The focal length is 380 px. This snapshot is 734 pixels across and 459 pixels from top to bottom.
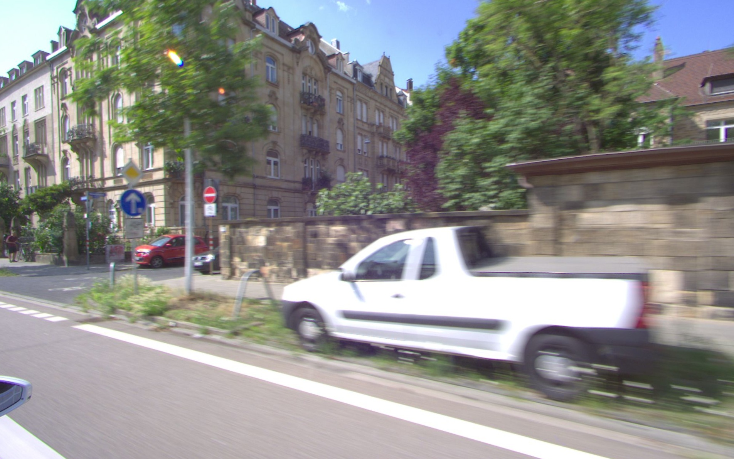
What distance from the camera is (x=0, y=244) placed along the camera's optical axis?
24.2 m

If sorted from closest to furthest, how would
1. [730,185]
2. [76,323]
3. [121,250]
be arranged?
[730,185]
[76,323]
[121,250]

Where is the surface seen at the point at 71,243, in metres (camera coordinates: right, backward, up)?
(-14.52, -18.56, -0.69)

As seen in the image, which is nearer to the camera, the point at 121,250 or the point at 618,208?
the point at 618,208

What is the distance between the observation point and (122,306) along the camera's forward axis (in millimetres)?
7679

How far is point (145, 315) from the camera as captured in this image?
6.99 meters

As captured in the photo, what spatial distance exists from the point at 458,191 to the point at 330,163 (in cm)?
2713

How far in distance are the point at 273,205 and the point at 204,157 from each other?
939 inches

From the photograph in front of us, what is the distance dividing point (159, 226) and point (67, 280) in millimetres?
10129

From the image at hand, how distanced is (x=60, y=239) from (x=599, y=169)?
75.4ft

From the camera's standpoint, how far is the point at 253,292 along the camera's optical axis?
9.26 metres

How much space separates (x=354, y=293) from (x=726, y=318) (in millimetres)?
5795

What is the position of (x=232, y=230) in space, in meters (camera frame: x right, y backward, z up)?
(-4.26, -11.98, -0.05)

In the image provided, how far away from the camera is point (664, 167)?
6211 mm

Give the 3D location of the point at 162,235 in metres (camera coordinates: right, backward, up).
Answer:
(-12.36, -22.90, -0.33)

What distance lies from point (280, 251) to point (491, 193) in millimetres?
5957

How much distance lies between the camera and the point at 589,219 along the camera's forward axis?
266 inches

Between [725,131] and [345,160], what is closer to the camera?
[725,131]

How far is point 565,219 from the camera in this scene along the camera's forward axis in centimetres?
697

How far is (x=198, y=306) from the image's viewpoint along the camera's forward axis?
714cm

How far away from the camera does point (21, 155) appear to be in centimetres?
3873

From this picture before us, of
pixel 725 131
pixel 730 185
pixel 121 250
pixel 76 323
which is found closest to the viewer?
pixel 730 185

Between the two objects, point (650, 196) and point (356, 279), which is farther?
point (650, 196)
